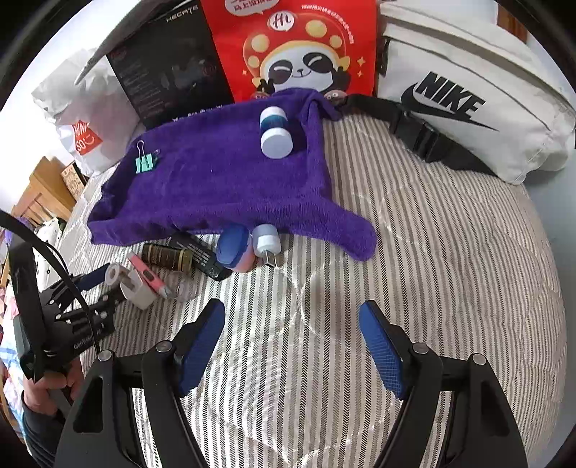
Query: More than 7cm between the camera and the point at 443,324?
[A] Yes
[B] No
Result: A
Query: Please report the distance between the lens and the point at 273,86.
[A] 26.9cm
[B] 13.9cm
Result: A
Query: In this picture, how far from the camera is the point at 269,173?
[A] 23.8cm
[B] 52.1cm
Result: A
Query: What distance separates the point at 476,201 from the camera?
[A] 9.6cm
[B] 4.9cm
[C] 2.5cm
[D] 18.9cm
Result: D
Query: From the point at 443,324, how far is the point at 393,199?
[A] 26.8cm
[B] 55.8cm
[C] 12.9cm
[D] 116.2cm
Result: C
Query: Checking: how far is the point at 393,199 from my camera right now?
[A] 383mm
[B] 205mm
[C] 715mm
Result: B
